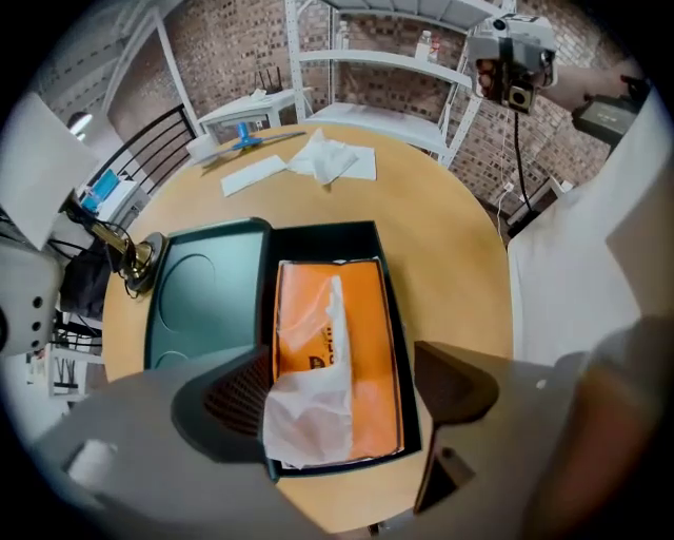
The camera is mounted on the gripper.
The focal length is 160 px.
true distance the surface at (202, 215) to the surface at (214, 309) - 25.8 cm
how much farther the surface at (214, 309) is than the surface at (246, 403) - 7.2 cm
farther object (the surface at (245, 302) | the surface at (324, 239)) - The surface at (324, 239)
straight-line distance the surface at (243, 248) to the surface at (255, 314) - 7.0 cm
